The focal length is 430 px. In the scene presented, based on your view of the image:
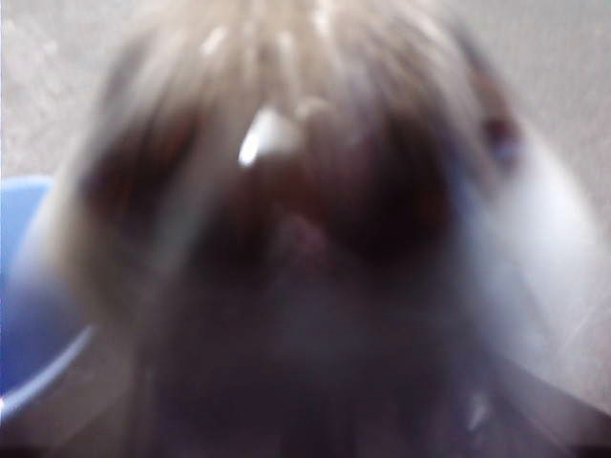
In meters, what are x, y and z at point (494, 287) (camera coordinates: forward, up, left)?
(0.233, -0.032, -0.097)

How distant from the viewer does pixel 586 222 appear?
25.3 centimetres

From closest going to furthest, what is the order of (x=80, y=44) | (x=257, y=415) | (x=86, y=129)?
(x=257, y=415), (x=86, y=129), (x=80, y=44)

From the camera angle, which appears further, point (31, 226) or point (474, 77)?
point (474, 77)

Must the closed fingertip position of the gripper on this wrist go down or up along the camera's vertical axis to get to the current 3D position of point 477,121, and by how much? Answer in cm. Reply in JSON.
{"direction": "up", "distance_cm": 10.8}

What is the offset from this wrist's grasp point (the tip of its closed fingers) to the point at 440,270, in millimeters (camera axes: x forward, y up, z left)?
(135, 4, -75)

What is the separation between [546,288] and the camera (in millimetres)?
228

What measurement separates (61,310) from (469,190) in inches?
10.64

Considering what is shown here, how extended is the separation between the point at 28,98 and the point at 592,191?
0.431 m

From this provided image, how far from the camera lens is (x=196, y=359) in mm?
242

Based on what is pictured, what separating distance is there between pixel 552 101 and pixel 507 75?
0.141 feet

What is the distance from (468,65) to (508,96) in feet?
0.166

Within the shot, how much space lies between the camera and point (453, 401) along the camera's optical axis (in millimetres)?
105

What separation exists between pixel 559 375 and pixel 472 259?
0.073 m

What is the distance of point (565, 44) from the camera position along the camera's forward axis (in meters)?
0.369

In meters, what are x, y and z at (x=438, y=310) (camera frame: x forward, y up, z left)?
(0.234, -0.045, -0.068)

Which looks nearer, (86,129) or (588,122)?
(588,122)

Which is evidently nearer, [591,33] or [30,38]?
[591,33]

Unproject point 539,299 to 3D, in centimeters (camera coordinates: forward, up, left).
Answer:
(22.5, -3.7, -11.8)

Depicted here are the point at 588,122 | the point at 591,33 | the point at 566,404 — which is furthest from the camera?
the point at 591,33

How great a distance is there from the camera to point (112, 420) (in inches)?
3.18

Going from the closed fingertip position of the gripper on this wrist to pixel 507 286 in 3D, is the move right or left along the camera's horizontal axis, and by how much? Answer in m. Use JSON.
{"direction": "right", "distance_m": 0.103}

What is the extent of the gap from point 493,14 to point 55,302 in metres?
0.434

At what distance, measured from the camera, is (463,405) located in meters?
0.100

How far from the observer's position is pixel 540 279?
23.2 cm

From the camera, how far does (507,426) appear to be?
3.36 inches

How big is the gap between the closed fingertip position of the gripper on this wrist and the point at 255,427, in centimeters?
11.4
